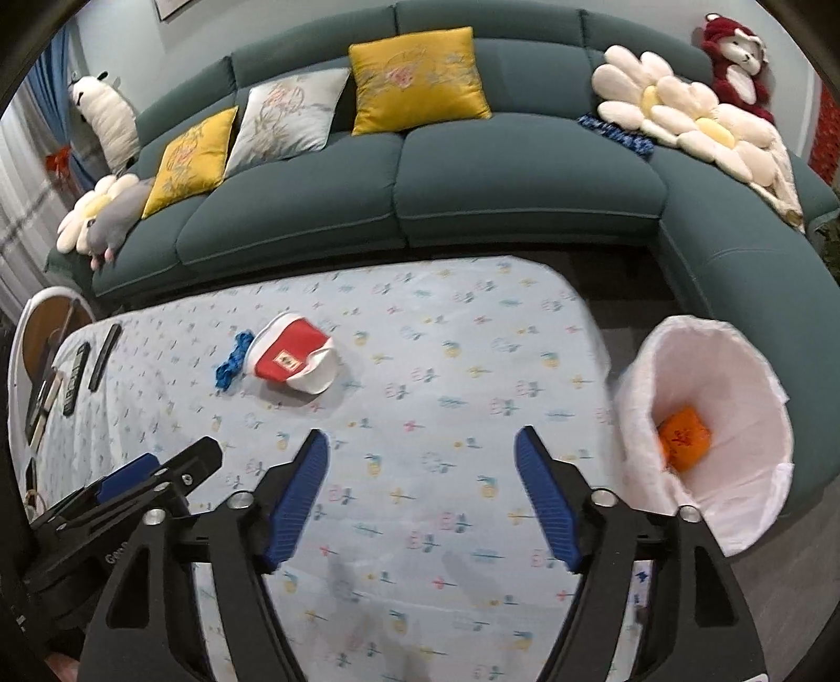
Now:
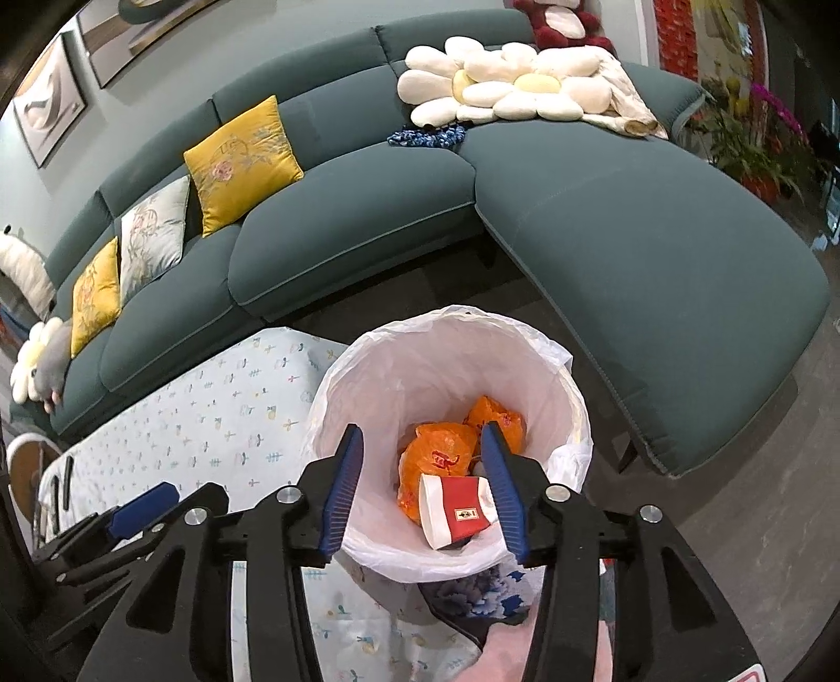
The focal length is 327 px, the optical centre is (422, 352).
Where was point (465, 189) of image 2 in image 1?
[656, 202]
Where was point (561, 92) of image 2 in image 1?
[735, 150]
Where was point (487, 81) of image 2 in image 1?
[674, 108]
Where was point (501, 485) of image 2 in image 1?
on the gripper
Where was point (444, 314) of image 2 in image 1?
[719, 328]
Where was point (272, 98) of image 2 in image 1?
[468, 29]
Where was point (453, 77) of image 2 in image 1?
[644, 89]
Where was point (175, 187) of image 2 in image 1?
[331, 75]
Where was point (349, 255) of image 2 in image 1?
[539, 214]
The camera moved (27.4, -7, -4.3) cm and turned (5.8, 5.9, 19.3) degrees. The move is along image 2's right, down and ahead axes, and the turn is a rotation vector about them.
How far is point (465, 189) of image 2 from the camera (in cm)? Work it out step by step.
Match in image 1: (656, 202)
Lens distortion: too large to triangulate
Depth by eye ≈ 73.7 cm
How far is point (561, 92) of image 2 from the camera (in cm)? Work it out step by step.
Match in image 1: (735, 150)
Lens distortion: too large to triangulate
Depth by eye ≈ 75.4 cm
